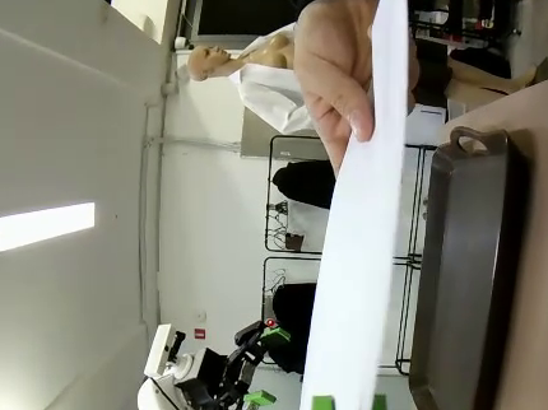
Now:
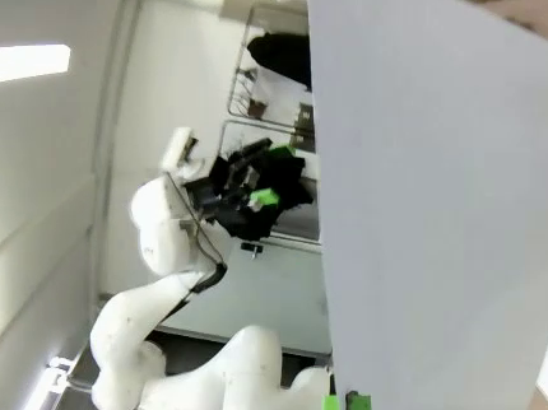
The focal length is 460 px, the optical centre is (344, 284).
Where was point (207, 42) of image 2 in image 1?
[233, 181]
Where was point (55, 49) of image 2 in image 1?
[80, 206]
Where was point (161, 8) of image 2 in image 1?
[182, 151]
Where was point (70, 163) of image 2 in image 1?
[115, 317]
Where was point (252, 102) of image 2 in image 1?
[289, 235]
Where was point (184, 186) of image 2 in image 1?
[176, 386]
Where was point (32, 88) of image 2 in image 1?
[63, 247]
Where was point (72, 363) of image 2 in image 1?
out of view
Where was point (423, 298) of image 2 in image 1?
out of view
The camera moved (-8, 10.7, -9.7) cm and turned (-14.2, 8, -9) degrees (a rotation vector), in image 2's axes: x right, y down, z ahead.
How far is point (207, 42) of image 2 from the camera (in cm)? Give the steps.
Match in image 1: (233, 181)
Lens distortion: too large to triangulate
Estimated depth ≈ 380.6 cm
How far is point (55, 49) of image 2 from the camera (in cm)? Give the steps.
Match in image 1: (80, 206)
Lens distortion: too large to triangulate
Estimated depth ≈ 242.1 cm
